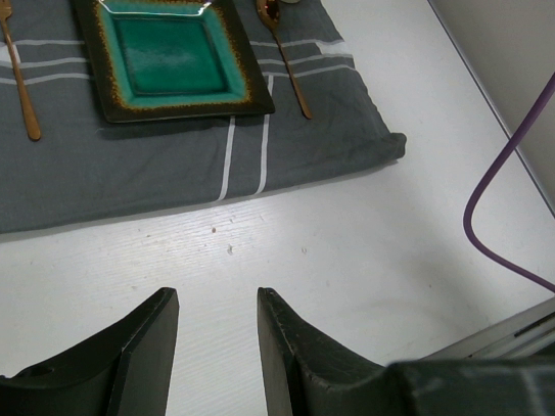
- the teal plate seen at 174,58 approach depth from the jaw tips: 40.5 cm
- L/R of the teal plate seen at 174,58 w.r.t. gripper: left
